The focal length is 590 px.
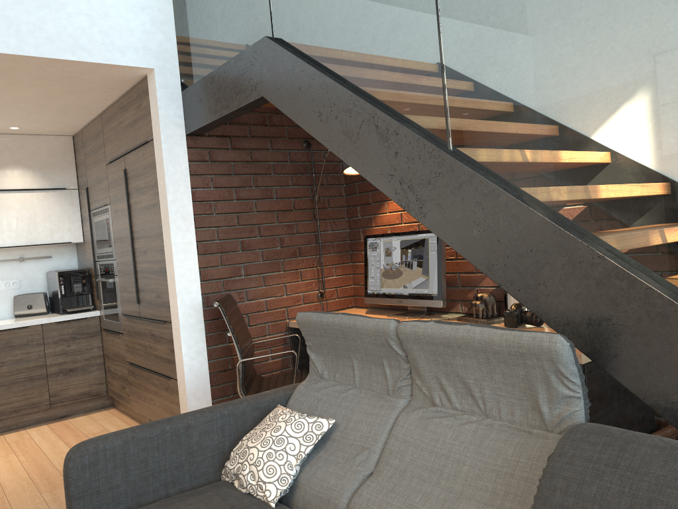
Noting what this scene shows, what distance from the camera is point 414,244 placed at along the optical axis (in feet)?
11.8

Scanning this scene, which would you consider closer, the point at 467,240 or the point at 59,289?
the point at 467,240

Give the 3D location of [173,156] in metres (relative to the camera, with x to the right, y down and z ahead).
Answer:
(-1.01, -0.60, 3.59)

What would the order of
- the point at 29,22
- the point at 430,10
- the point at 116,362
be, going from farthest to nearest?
the point at 116,362, the point at 29,22, the point at 430,10

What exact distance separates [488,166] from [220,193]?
227 cm

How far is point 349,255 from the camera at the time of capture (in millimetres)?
4378

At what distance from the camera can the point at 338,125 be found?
2.40 meters

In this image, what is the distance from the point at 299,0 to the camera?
8.59 ft

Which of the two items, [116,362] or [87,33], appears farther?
[116,362]

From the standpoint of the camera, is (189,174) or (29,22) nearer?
(29,22)

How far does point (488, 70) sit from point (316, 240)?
250 cm

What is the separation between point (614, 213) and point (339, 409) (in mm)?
1206

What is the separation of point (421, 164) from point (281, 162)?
2.15 metres

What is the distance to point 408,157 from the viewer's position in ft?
6.89

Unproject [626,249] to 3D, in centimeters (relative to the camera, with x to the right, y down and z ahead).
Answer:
(76, -1, 155)

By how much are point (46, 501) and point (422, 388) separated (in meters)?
2.41

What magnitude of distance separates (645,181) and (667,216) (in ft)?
0.34

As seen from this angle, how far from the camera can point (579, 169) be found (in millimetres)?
1630

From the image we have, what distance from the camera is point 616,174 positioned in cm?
155

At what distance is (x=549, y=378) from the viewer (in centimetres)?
157

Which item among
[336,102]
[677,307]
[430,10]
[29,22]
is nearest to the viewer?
[677,307]

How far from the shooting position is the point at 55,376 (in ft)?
15.8

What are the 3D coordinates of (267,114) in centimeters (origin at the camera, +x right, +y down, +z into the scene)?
(-49, -95, 400)
